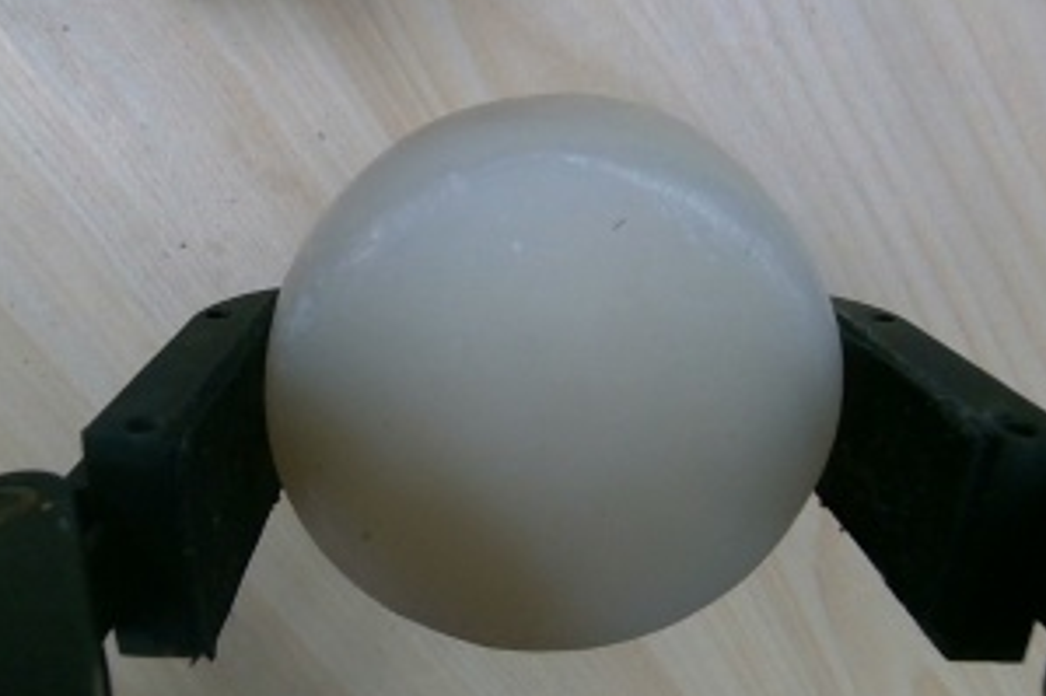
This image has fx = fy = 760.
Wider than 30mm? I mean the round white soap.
Yes
